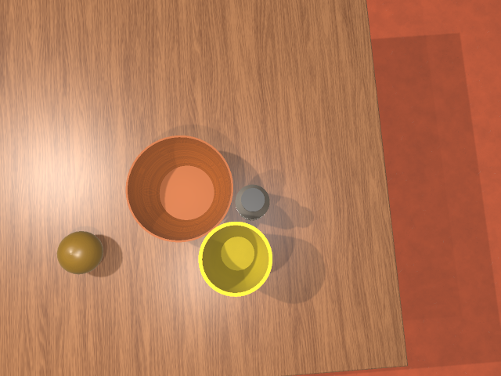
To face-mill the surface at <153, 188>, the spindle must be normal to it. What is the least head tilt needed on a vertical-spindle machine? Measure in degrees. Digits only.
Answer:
59
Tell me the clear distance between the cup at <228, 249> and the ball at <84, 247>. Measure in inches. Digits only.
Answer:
6.2
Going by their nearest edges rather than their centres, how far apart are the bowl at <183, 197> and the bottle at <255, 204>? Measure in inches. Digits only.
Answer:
0.2
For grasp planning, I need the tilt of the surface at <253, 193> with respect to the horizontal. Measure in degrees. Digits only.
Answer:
0
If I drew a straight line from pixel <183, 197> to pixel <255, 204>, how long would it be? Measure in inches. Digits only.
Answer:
6.0
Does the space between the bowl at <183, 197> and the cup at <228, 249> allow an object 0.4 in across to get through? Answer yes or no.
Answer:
No.
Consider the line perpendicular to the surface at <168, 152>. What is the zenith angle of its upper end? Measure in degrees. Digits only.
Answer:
65
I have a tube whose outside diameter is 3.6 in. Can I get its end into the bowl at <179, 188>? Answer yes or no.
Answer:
Yes.
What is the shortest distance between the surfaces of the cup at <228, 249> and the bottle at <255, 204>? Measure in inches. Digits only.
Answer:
0.4
